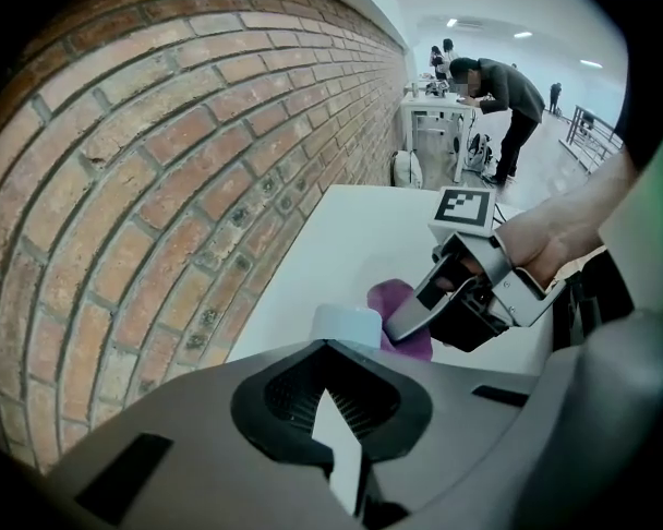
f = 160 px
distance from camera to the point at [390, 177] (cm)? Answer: 133.4 cm
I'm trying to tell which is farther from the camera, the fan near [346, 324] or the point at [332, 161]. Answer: the point at [332, 161]
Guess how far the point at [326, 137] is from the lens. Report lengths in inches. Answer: 17.7 in
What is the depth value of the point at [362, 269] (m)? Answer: 0.346 m
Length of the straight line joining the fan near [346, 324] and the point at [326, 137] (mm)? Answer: 558 mm
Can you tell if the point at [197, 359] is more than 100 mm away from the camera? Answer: yes
